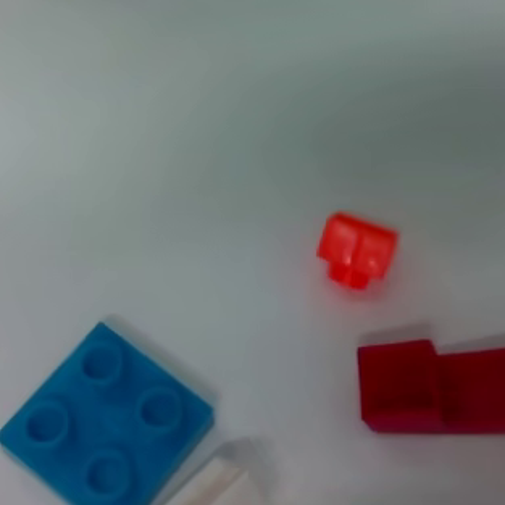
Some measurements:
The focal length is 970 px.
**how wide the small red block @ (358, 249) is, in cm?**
1.6

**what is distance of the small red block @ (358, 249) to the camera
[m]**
0.215

